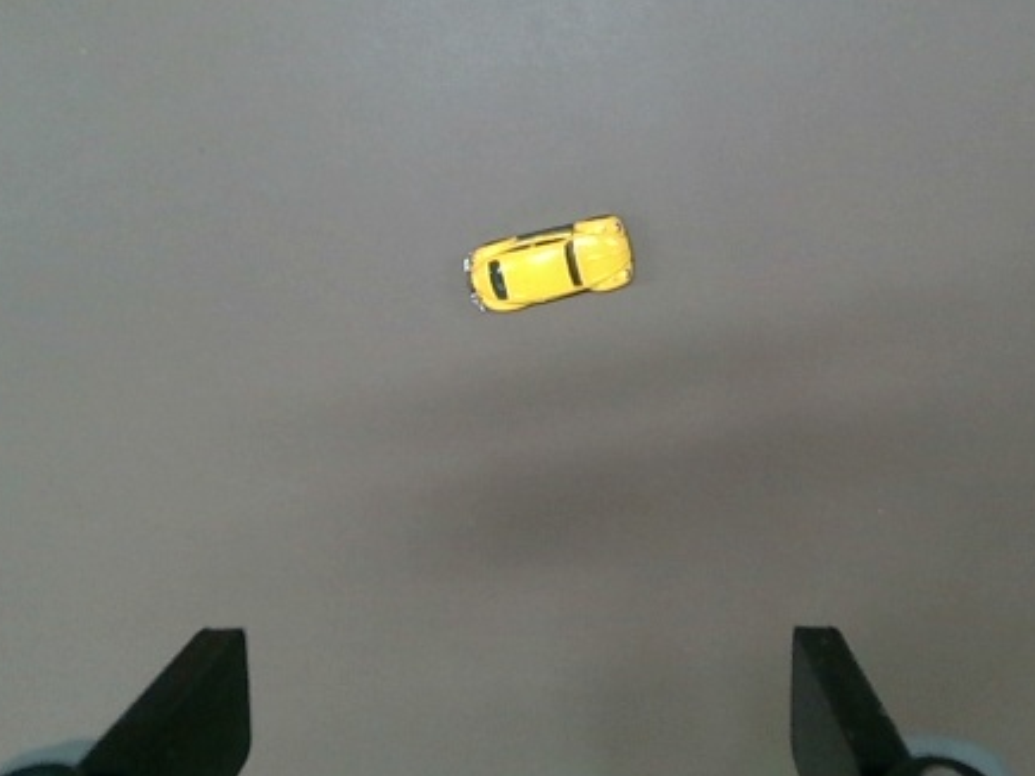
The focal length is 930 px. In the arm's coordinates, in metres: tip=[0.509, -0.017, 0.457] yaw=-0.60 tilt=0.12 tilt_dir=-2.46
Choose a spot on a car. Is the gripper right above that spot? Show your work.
Car: pixel (550, 260)
Spot straight below the gripper: (588, 251)
Offset right in the picture ~ -0.025 m
Offset up in the picture ~ -0.005 m
Picture right, in the arm's axes = (cos(yaw), sin(yaw)) = (cos(-0.60), sin(-0.60)) = (0.825, -0.565)
Picture up, in the arm's axes = (-sin(yaw), cos(yaw)) = (0.565, 0.825)
Move = offset right * picture right + offset up * picture up = -0.025 * (0.825, -0.565) + (-0.005) * (0.565, 0.825) = (-0.023, 0.010) m
Target = tip + move = (0.509, -0.017) + (-0.023, 0.010) = (0.486, -0.007) m
Distance to move = sqrt((-0.023)**2 + 0.010**2) = 0.025 m
Lined up (within 0.02 m)? 0.025 >= 0.02, so no
